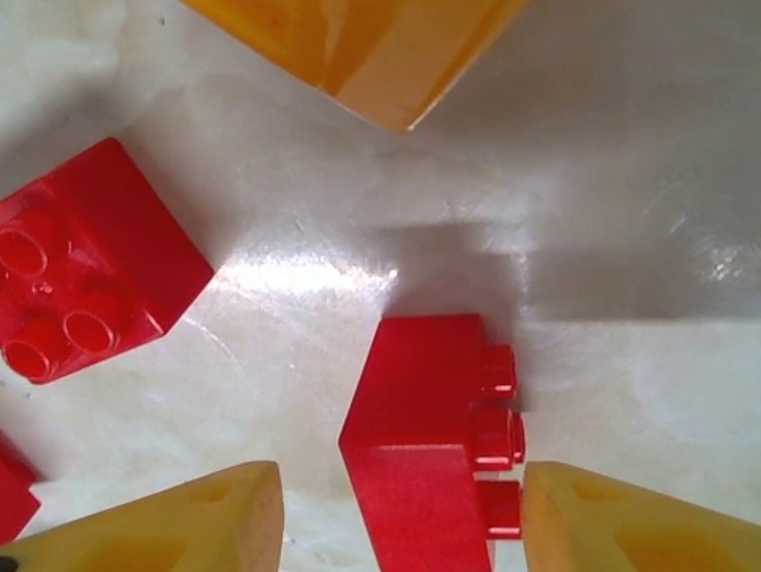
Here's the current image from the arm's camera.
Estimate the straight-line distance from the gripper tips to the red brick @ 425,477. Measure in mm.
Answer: 4 mm
